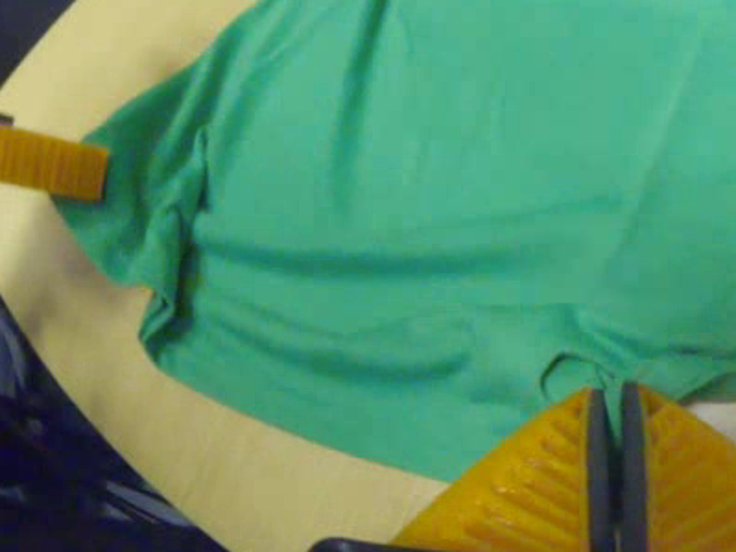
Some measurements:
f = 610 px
What's the length of the vector from pixel column 519, row 490 to the shirt near column 572, row 122?
15.2 cm

What's the length of the vector from pixel column 192, row 126 to pixel column 262, row 26?
7.7 cm

What's the length of the vector from pixel column 261, row 89 to pixel column 672, row 36?
19.6 cm

What's the length of the vector from pixel column 554, row 224 to pixel column 323, row 432?
11.4 cm

Depth to pixel column 262, row 26, please.
30.5 cm

